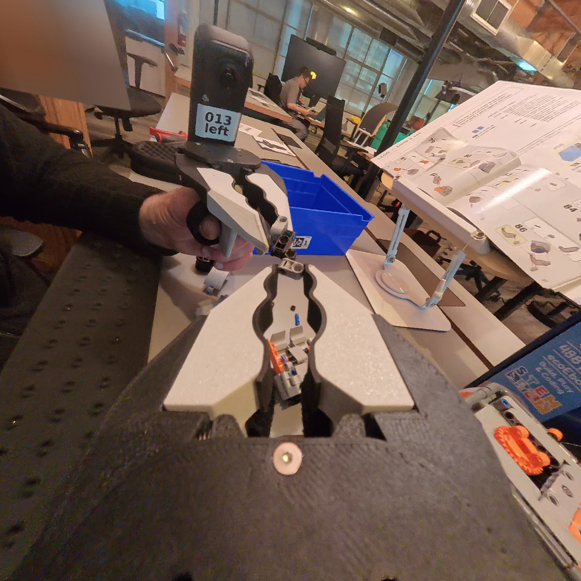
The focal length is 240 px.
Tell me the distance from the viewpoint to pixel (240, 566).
3.7cm
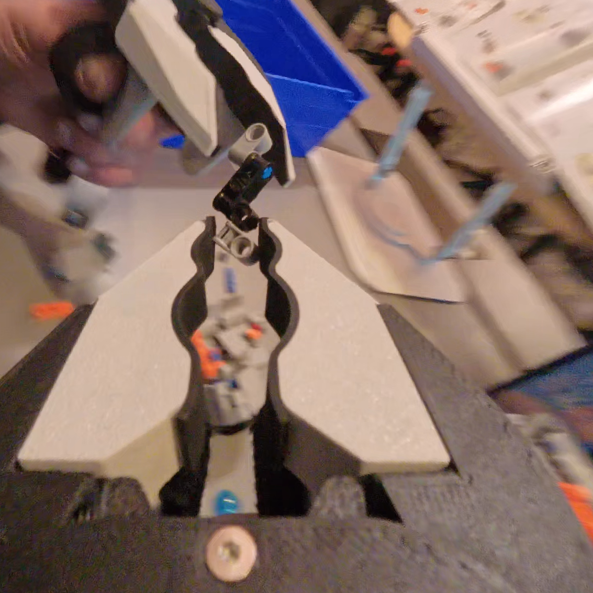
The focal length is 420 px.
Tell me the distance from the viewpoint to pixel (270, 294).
10.7cm
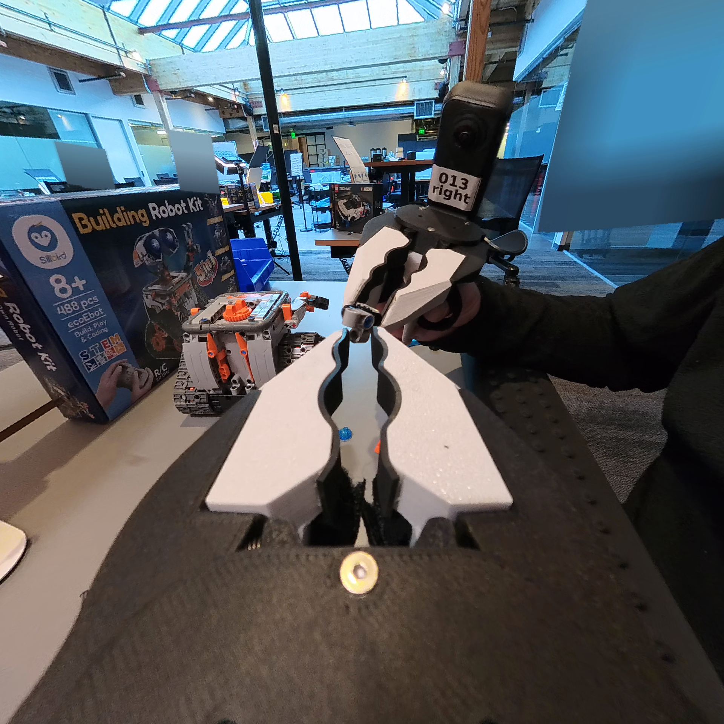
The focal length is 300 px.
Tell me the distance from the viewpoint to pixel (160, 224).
38.8cm
